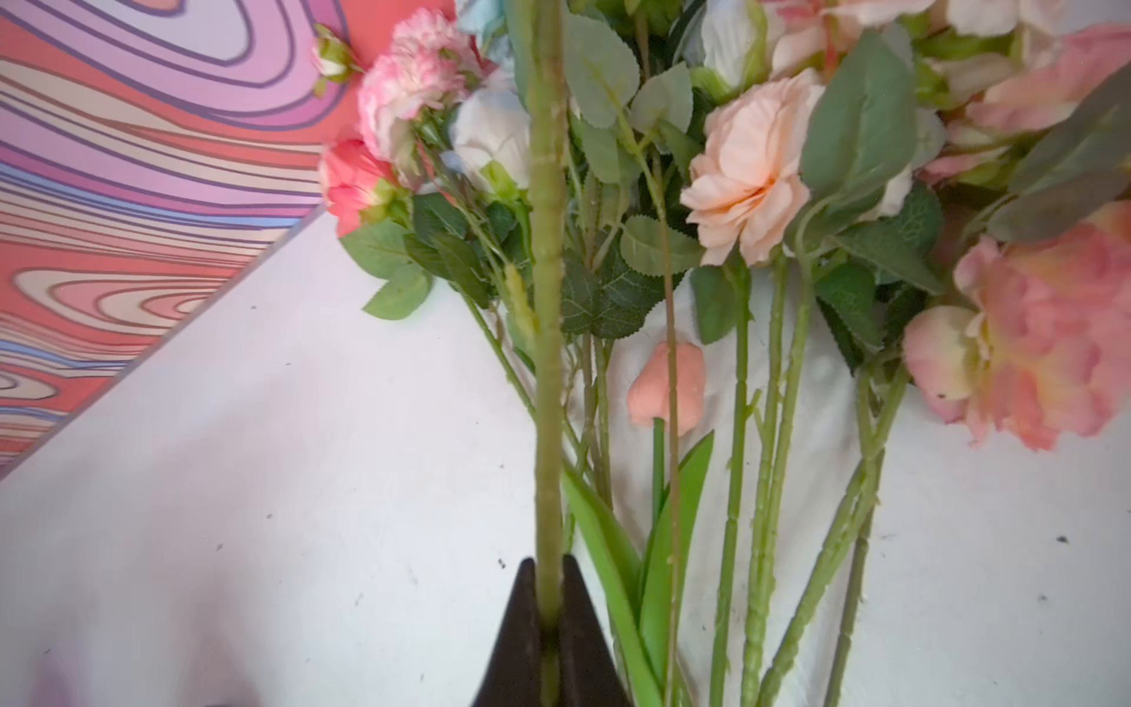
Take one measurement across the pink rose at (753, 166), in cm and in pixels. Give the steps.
True size ≈ 3.8 cm
Opposite edges: (695, 158), (798, 172)
Size in the image = √((798 - 695)² + (172 - 158)²) = 104 px
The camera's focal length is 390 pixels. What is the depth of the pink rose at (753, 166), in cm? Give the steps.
Distance from the camera = focal length × true size / size in the image = 390 × 3.8 / 104 = 14.2 cm
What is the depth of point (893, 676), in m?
0.154
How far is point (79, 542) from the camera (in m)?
0.408
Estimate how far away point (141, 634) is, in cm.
33.7
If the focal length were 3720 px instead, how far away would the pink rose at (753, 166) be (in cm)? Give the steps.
Distance from the camera = focal length × true size / size in the image = 3720 × 3.8 / 104 = 135.9 cm
